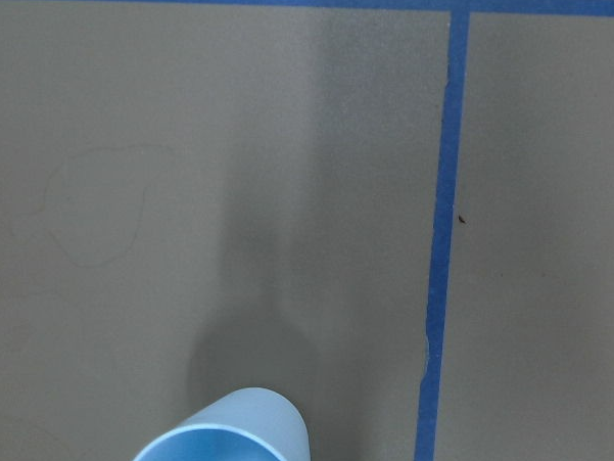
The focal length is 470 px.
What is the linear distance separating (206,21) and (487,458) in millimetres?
285

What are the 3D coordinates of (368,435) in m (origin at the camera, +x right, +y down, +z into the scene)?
(0.033, 0.111, 0.253)

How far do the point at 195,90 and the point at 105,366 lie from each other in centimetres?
16.6

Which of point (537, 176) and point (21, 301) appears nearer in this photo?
point (537, 176)

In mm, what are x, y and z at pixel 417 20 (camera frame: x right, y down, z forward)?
(60, -115, 259)

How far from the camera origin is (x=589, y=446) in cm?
24.3

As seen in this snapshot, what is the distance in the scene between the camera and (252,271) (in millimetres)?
262

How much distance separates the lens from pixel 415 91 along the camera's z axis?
257 mm

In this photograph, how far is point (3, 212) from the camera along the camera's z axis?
277 millimetres

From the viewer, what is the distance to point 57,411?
10.64 inches

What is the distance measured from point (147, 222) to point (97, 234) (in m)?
0.031

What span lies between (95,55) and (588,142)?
0.279 m

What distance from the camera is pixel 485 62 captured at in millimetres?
254

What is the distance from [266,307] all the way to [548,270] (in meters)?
0.152

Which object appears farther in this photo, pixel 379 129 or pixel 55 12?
pixel 55 12

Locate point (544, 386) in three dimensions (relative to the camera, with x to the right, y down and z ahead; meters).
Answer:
(0.124, 0.082, 0.246)

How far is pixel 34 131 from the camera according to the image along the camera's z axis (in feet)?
0.911

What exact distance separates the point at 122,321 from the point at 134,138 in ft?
0.345

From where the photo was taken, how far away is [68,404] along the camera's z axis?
0.270 m

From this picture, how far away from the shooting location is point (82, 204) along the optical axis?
0.896 feet

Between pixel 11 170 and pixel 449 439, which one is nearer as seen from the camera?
pixel 449 439
